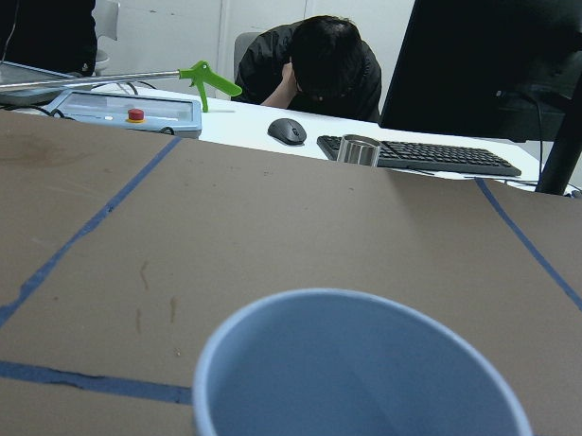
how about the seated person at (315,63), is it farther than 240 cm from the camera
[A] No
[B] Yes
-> A
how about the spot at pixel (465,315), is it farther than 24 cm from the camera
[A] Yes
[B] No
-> A
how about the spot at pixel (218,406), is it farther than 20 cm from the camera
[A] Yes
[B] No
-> B
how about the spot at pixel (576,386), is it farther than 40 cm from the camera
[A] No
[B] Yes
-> A
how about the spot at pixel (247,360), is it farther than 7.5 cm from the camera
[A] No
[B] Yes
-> B
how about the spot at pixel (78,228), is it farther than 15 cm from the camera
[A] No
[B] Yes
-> B
